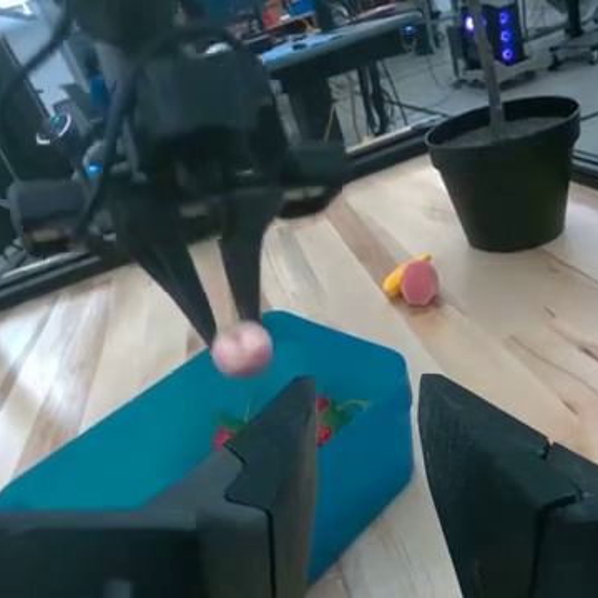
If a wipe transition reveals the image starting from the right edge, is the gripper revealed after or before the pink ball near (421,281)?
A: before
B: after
B
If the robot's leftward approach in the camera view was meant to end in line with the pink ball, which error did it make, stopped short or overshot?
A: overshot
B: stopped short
A
